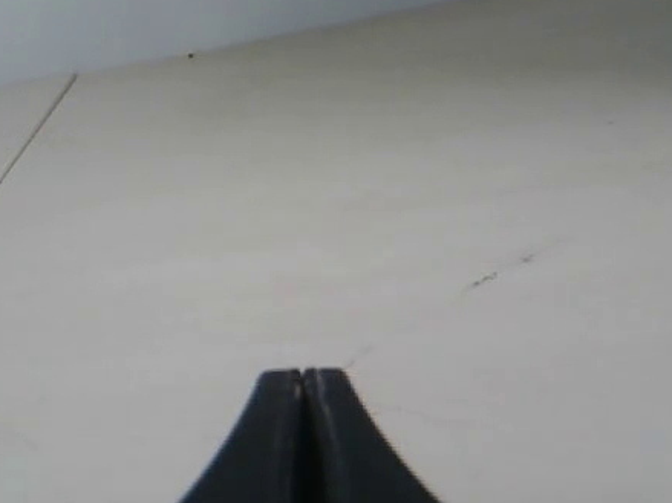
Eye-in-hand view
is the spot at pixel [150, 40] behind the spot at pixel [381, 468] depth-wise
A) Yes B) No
A
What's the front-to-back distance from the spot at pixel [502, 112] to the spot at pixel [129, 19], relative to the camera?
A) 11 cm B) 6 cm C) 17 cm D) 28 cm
C
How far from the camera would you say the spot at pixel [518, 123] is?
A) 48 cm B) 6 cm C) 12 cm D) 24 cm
A
